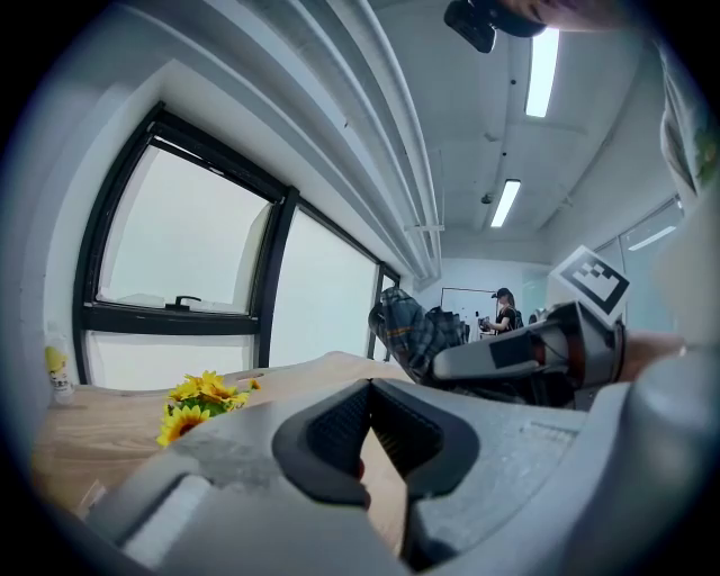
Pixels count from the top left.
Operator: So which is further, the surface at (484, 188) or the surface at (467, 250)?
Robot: the surface at (467, 250)
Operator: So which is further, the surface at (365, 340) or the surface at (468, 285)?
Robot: the surface at (468, 285)
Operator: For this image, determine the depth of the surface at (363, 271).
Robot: 2.07 m
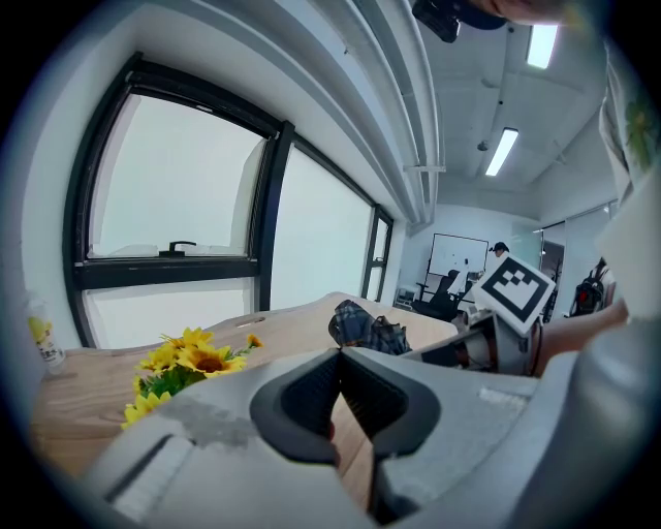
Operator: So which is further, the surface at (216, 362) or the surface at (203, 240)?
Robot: the surface at (203, 240)
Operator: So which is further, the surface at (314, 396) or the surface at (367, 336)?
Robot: the surface at (367, 336)
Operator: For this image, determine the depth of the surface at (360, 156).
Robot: 1.02 m
